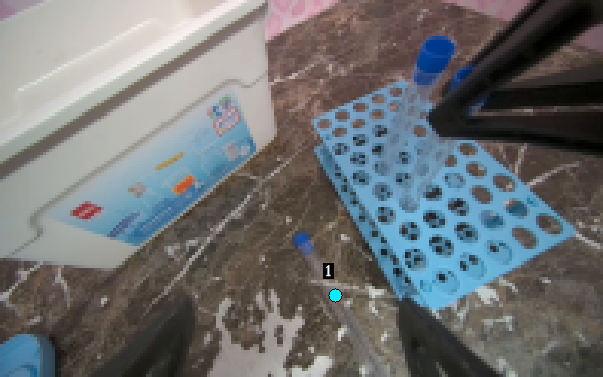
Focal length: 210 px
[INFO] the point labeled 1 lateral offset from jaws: Right 43 mm
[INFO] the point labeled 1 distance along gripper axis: 80 mm
